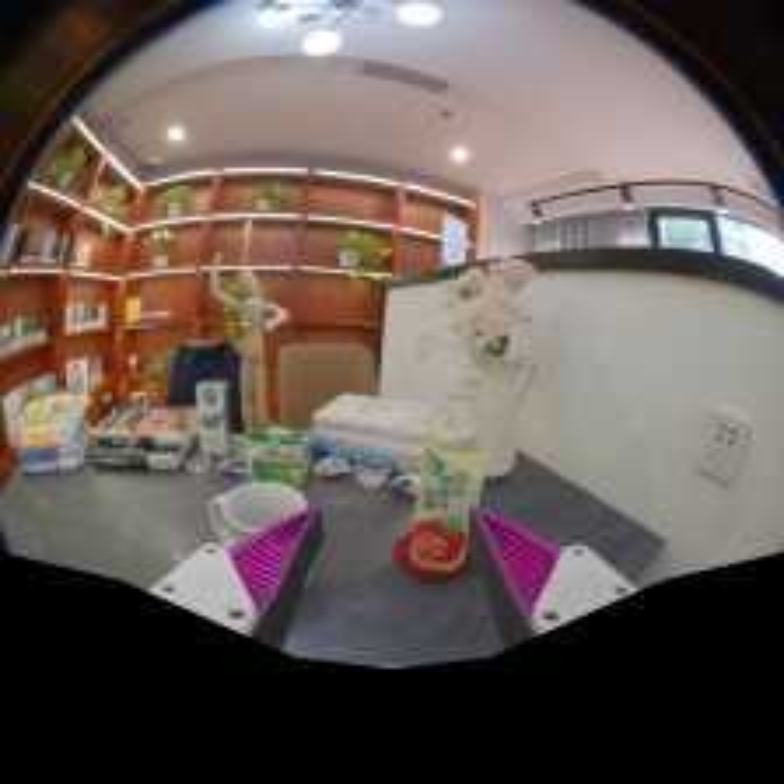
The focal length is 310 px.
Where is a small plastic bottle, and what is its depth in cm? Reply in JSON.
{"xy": [456, 446], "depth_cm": 25.1}
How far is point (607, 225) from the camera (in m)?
1.722
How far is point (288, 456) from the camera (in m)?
0.411
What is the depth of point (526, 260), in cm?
57.3
